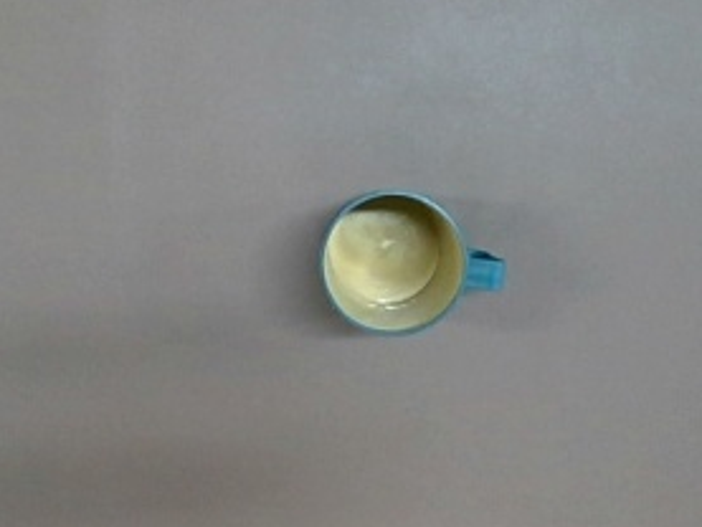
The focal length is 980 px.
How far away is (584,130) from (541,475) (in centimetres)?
23.1

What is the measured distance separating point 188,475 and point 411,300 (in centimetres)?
19.5

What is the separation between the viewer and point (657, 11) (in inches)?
25.08

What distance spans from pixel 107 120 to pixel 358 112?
0.162 metres

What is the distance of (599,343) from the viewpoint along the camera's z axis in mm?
658

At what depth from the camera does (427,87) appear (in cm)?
64.0

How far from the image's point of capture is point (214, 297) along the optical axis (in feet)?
2.135

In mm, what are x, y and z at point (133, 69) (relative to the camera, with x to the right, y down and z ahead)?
(-140, -123, 636)

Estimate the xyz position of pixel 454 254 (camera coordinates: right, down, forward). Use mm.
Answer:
(64, -5, 616)

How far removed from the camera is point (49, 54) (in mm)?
634

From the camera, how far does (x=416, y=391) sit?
659 mm

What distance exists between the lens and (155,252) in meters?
0.647

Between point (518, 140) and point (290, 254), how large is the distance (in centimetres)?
16.4

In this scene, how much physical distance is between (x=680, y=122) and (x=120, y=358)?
0.396 m

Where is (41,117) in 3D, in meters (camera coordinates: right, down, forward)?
(-0.201, -0.094, 0.638)

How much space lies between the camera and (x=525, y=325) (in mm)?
656

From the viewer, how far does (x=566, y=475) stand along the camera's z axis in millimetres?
667

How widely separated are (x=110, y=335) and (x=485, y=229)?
0.849 feet
